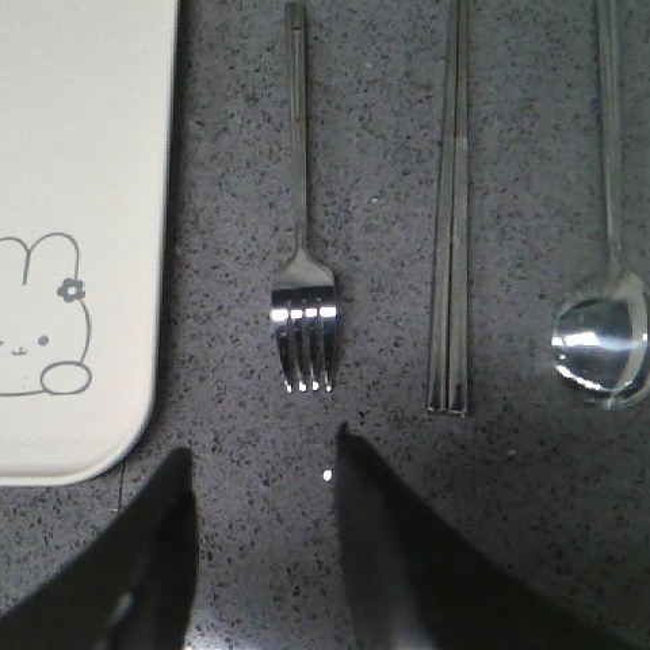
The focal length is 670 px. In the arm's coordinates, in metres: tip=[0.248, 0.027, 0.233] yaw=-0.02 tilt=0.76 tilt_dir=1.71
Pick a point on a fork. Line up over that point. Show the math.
Fork: at (302, 291)
Spot straight below the gripper: (325, 538)
Gap right in the image: about -0.003 m
Gap up in the image: about 0.090 m
Image right, in the arm's axes = (cos(yaw), sin(yaw)) = (cos(-0.02), sin(-0.02)) = (1.000, -0.020)
Image up, in the arm's axes = (-sin(yaw), cos(yaw)) = (0.020, 1.000)
Move = gap right * image right + gap up * image up = -0.003 * (1.000, -0.020) + 0.090 * (0.020, 1.000) = (-0.001, 0.090) m
New position = tip + move = (0.248, 0.027) + (-0.001, 0.090) = (0.247, 0.117) m
Distance to move = sqrt((-0.001)^2 + 0.090^2) = 0.090 m
Already lined up (within 0.02 m)? 0.090 >= 0.02, so no
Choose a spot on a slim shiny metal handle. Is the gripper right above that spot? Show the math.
Slim shiny metal handle: at (295, 84)
Spot straight below the gripper: (325, 538)
Gap right in the image: about -0.002 m
Gap up in the image: about 0.191 m
Image right, in the arm's axes = (cos(yaw), sin(yaw)) = (cos(-0.02), sin(-0.02)) = (1.000, -0.020)
Image up, in the arm's axes = (-sin(yaw), cos(yaw)) = (0.020, 1.000)
Move = gap right * image right + gap up * image up = -0.002 * (1.000, -0.020) + 0.191 * (0.020, 1.000) = (0.002, 0.191) m
New position = tip + move = (0.248, 0.027) + (0.002, 0.191) = (0.250, 0.218) m
Distance to move = sqrt(0.002^2 + 0.191^2) = 0.191 m
Lined up (within 0.02 m)? 0.191 >= 0.02, so no
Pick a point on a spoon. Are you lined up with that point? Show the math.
Spoon: at (608, 341)
Spot straight below the gripper: (325, 538)
Gap right in the image: about 0.104 m
Gap up in the image: about 0.063 m
Image right, in the arm's axes = (cos(yaw), sin(yaw)) = (cos(-0.02), sin(-0.02)) = (1.000, -0.020)
Image up, in the arm's axes = (-sin(yaw), cos(yaw)) = (0.020, 1.000)
Move = gap right * image right + gap up * image up = 0.104 * (1.000, -0.020) + 0.063 * (0.020, 1.000) = (0.105, 0.061) m
New position = tip + move = (0.248, 0.027) + (0.105, 0.061) = (0.353, 0.088) m
Distance to move = sqrt(0.105^2 + 0.061^2) = 0.121 m
Lined up (within 0.02 m)? 0.121 >= 0.02, so no
